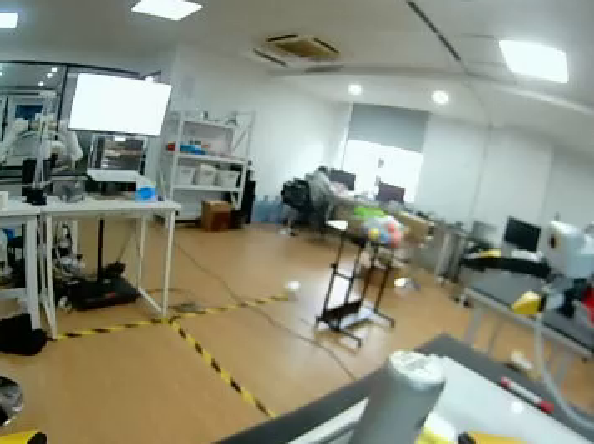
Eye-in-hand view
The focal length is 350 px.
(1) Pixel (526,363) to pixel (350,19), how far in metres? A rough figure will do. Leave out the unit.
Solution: 3.4
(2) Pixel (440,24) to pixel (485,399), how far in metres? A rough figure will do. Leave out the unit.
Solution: 3.0
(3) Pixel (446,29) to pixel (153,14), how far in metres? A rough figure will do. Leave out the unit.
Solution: 2.9
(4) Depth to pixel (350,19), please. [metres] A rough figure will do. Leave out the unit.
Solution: 3.0
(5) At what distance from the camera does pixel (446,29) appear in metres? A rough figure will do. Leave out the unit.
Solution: 2.6
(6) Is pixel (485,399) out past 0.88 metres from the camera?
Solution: no
